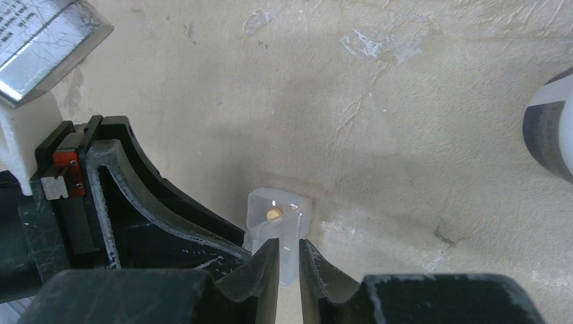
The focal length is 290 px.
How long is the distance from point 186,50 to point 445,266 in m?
0.237

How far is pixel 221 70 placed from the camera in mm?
219

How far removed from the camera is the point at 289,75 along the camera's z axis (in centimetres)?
19.2

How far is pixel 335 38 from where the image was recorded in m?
0.173

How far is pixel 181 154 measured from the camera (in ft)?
0.832

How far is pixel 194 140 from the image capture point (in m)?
0.243

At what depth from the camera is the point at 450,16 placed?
0.143m

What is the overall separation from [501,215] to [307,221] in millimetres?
108

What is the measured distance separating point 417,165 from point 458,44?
0.207 ft

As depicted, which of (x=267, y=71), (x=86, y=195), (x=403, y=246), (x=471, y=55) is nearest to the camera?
(x=86, y=195)

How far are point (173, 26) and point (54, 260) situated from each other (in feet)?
0.637

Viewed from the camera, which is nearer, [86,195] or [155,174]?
[86,195]

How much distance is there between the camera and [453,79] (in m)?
0.146

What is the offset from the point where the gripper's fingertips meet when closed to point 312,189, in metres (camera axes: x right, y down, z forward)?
(0.016, -0.020, 0.049)

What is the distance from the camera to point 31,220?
107 mm

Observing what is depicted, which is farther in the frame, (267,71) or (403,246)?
(267,71)

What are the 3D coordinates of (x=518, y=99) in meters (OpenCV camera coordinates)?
(0.106, -0.031, 0.135)

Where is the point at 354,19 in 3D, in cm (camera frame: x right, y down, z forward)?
(3.6, -8.3, 16.6)

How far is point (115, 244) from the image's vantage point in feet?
0.409

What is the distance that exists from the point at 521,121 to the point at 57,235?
0.206 meters

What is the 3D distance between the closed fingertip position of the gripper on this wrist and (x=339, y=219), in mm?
54

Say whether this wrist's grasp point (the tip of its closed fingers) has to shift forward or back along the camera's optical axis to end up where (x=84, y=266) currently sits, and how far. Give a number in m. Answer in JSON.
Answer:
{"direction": "back", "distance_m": 0.021}

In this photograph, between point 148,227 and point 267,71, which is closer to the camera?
point 148,227

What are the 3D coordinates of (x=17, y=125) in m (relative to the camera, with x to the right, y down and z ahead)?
(-0.096, -0.014, 0.102)

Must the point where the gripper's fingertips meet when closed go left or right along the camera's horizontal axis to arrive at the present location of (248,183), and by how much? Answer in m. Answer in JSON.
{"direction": "left", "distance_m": 0.030}

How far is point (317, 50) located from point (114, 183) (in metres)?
0.133

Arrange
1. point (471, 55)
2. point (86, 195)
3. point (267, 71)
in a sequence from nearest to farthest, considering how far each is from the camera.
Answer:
point (86, 195) → point (471, 55) → point (267, 71)
